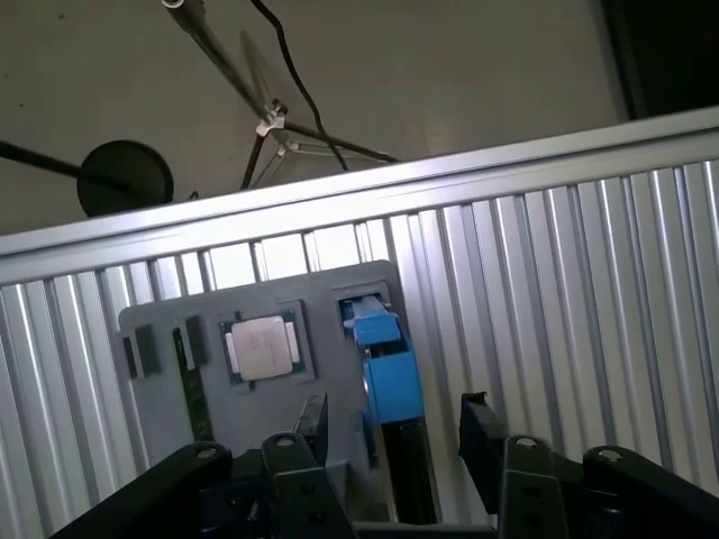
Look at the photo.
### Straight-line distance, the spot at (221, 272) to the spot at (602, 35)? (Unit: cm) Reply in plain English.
About 125.3 cm.

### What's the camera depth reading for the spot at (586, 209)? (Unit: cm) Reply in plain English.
About 32.8 cm from the camera.

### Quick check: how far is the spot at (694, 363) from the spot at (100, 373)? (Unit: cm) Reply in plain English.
Straight line: 45.4 cm.

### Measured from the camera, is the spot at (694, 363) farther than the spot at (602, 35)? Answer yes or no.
No.

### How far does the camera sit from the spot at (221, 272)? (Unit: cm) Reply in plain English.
Roughly 33.0 cm.

